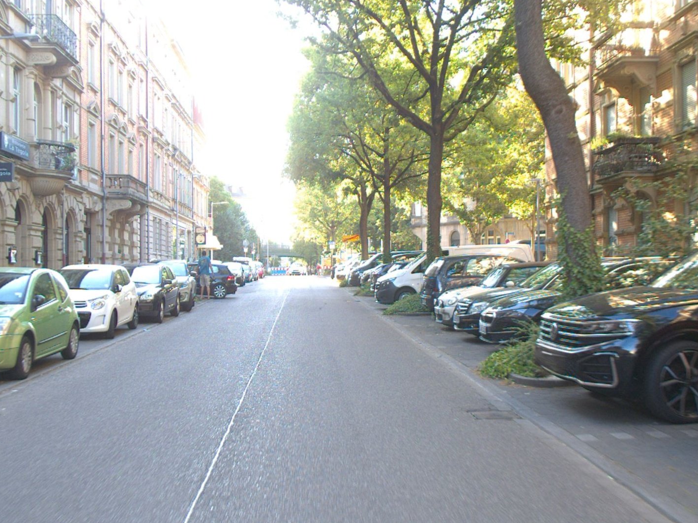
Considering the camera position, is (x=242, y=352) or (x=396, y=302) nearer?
(x=242, y=352)

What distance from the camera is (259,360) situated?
12277 mm

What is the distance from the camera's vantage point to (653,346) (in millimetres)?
7473

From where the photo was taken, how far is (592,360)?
25.5 ft

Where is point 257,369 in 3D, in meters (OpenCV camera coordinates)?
(-1.31, 1.47, 11.31)

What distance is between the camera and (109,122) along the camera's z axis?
36.5 meters

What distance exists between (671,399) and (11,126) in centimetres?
2264

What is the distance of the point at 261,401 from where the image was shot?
870 centimetres

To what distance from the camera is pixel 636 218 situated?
26.0 metres

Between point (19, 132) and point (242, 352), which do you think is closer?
point (242, 352)

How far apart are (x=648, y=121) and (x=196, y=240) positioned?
4606cm

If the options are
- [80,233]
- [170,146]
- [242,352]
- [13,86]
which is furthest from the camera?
[170,146]

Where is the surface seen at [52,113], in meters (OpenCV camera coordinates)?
(-10.99, -5.23, 29.19)

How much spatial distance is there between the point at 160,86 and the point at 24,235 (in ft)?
81.8

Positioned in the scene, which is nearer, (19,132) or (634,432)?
(634,432)

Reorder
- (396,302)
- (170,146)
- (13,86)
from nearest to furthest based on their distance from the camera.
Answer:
(396,302) < (13,86) < (170,146)

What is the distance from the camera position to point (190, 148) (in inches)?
2543

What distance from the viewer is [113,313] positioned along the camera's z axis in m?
16.4

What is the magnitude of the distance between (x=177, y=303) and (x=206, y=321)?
2793mm

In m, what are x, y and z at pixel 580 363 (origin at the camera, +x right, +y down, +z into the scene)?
(2.26, 0.95, 7.81)

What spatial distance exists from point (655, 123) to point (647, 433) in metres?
19.5

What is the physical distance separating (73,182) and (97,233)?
4279 millimetres

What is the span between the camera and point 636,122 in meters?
26.0
